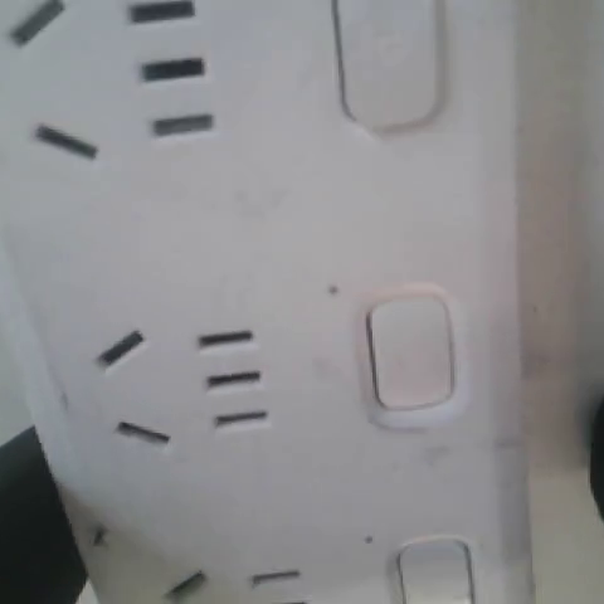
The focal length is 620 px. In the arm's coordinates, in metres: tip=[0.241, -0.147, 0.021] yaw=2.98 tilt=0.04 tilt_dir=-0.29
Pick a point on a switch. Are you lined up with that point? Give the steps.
Switch: pixel (412, 354)
Going straight down, the gripper lands at: (358, 439)
Offset right in the image ≈ 0.008 m
Offset up in the image ≈ 0.031 m
Image right, in the arm's axes = (cos(yaw), sin(yaw)) = (cos(2.98), sin(2.98)) = (-0.987, 0.161)
Image up, in the arm's axes = (-sin(yaw), cos(yaw)) = (-0.161, -0.987)
Move = offset right × image right + offset up × image up = 0.008 × (-0.987, 0.161) + 0.031 × (-0.161, -0.987) = (-0.013, -0.029) m
New position = tip + move = (0.241, -0.147) + (-0.013, -0.029) = (0.228, -0.176) m
Distance to move = √((-0.013)² + (-0.029)²) = 0.032 m
Lined up (within 0.02 m)? 0.032 ≥ 0.02, so no
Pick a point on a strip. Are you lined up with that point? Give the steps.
Strip: pixel (266, 252)
Going straight down, the gripper lands at: (358, 439)
Offset right in the image ≈ -0.012 m
Offset up in the image ≈ 0.046 m
Image right, in the arm's axes = (cos(yaw), sin(yaw)) = (cos(2.98), sin(2.98)) = (-0.987, 0.161)
Image up, in the arm's axes = (-sin(yaw), cos(yaw)) = (-0.161, -0.987)
Move = offset right × image right + offset up × image up = -0.012 × (-0.987, 0.161) + 0.046 × (-0.161, -0.987) = (0.004, -0.047) m
New position = tip + move = (0.241, -0.147) + (0.004, -0.047) = (0.245, -0.194) m
Distance to move = √(0.004² + (-0.047)²) = 0.047 m
Lined up (within 0.02 m)? 0.047 ≥ 0.02, so no
